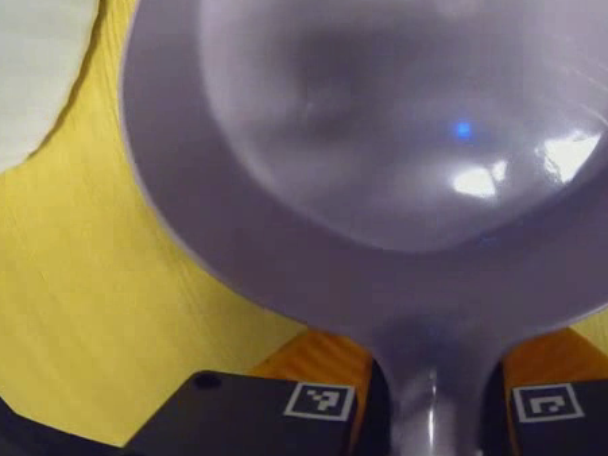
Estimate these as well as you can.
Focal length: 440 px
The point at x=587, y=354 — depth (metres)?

0.094 metres

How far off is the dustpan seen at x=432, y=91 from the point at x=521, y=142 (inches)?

1.6 inches

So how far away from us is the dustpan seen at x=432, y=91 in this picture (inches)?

6.1 inches

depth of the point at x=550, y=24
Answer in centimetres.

13.0 centimetres

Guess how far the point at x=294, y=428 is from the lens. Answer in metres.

0.082 metres

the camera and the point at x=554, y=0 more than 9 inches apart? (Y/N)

N

